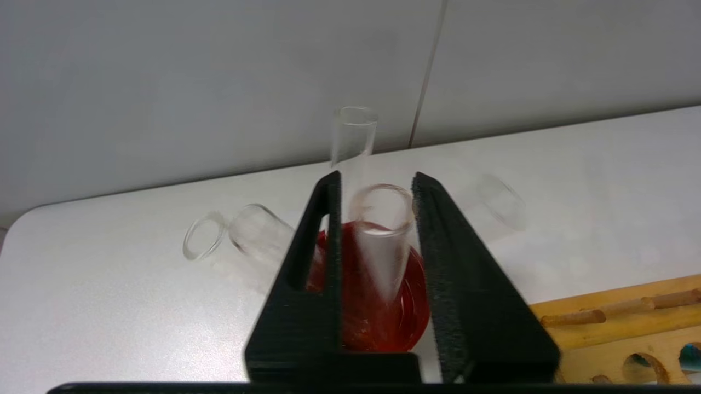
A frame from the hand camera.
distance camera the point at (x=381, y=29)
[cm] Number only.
22.2
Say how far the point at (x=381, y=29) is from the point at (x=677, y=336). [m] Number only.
0.237
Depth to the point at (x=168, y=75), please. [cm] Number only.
22.3
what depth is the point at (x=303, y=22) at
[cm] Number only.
20.7
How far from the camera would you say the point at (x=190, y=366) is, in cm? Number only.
27.3
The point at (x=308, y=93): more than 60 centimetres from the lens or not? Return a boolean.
False
